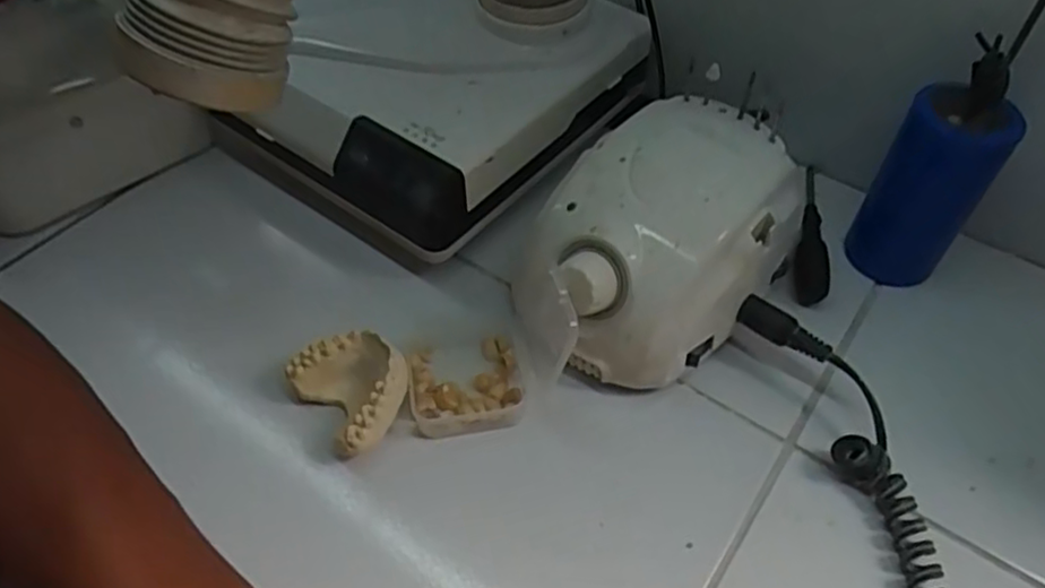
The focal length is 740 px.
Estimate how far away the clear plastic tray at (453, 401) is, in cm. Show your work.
Edge pixels: (408, 397), (521, 377)
True size ≈ 5.6 cm
Size in pixels = sqrt((521 - 408)^2 + (397 - 377)^2) = 115 px
Distance from the camera = focal length * true size / size in pixels = 740 * 5.6 / 115 = 36.0 cm
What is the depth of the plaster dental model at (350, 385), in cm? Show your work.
Edge pixels: (308, 344), (378, 442)
True size ≈ 5.7 cm
Size in pixels = sqrt((378 - 308)^2 + (442 - 344)^2) = 120 px
Distance from the camera = focal length * true size / size in pixels = 740 * 5.7 / 120 = 35.1 cm
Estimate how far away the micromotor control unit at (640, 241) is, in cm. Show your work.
Edge pixels: (528, 243), (796, 241)
True size ≈ 13.4 cm
Size in pixels = sqrt((796 - 528)^2 + (243 - 241)^2) = 268 px
Distance from the camera = focal length * true size / size in pixels = 740 * 13.4 / 268 = 37.0 cm
